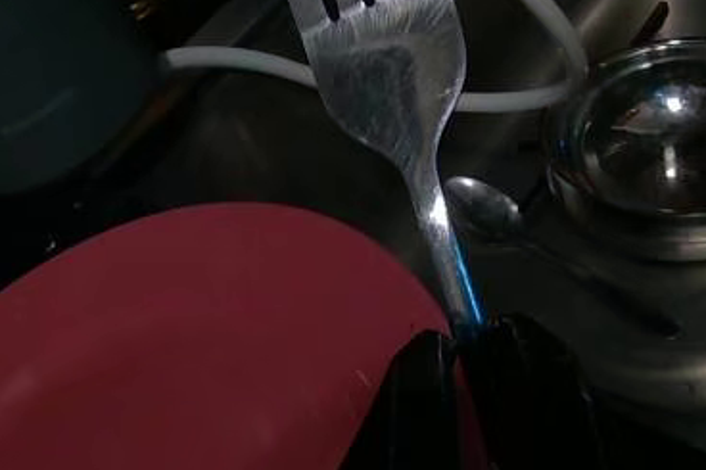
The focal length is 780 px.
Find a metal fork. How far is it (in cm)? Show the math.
Position in the image: (386, 52)
Endpoints: (314, 78), (459, 27)
Size in the image = √((459 − 314)² + (78 − 27)²) = 154 px
Real size ≈ 2.4 cm
Depth = focal length × real size / size in the image = 780 × 2.4 / 154 = 12.2 cm
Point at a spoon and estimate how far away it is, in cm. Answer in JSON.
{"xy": [490, 213], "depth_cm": 52.3}
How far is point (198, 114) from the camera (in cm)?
38.9
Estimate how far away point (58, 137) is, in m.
0.327
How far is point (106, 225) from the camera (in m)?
0.314
